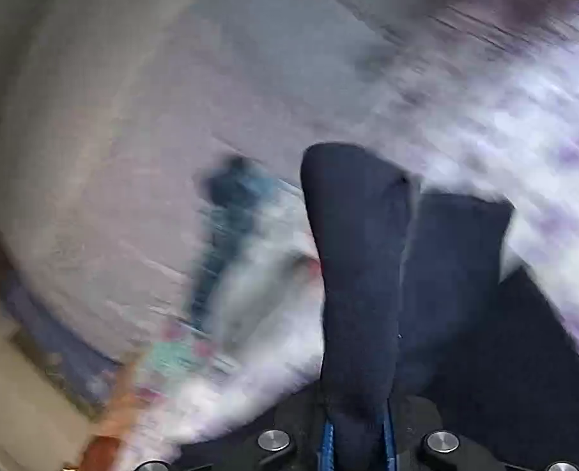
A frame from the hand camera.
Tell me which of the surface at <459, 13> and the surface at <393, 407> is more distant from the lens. surface at <459, 13>
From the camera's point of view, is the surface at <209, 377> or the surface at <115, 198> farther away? surface at <115, 198>
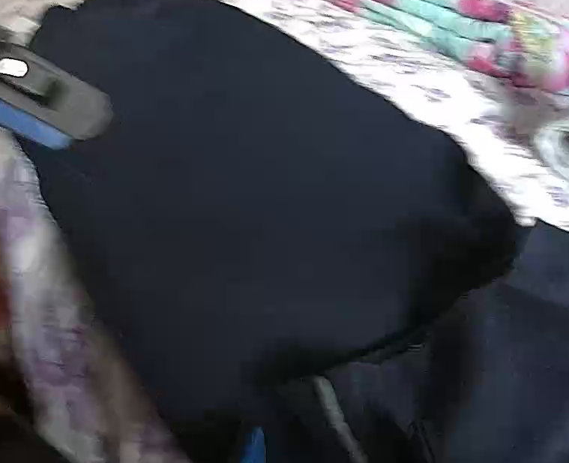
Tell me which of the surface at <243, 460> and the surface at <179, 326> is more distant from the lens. surface at <179, 326>
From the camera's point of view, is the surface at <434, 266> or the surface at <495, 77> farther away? surface at <495, 77>
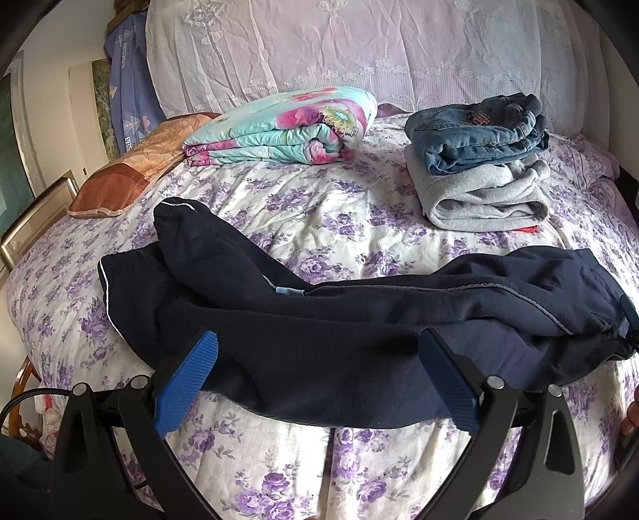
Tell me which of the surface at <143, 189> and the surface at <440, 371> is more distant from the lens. surface at <143, 189>
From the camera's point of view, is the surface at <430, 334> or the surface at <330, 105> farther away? surface at <330, 105>
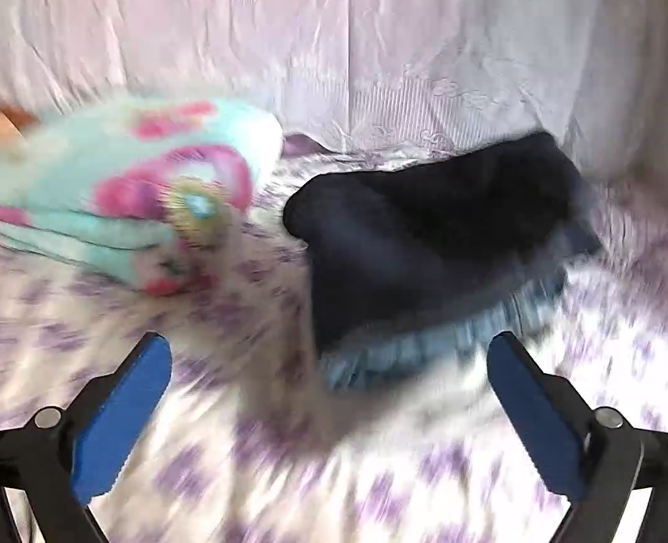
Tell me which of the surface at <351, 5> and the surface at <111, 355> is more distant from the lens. surface at <351, 5>
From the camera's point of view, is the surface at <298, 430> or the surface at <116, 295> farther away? surface at <116, 295>
